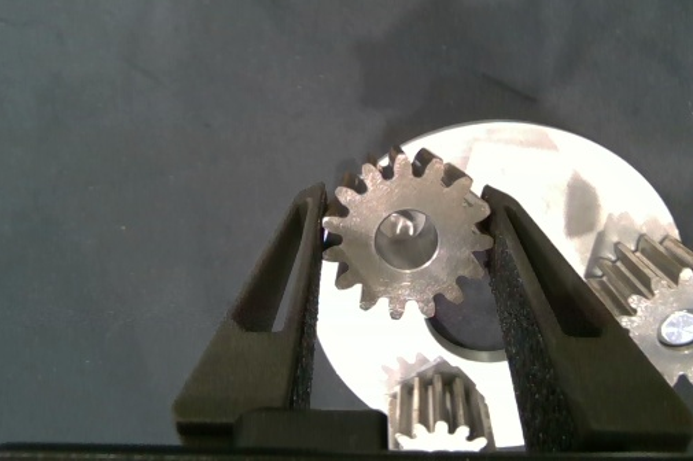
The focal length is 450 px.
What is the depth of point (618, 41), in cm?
14.3
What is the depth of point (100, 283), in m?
0.191
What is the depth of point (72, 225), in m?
0.183
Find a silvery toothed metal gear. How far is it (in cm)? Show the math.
Pixel: (412, 239)
Opposite edges: (366, 163), (438, 293)
Size in the image = sqrt((438 - 366)**2 + (293 - 163)**2) = 149 px
True size ~ 3.8 cm
Distance = focal length * true size / size in the image = 450 * 3.8 / 149 = 11.5 cm
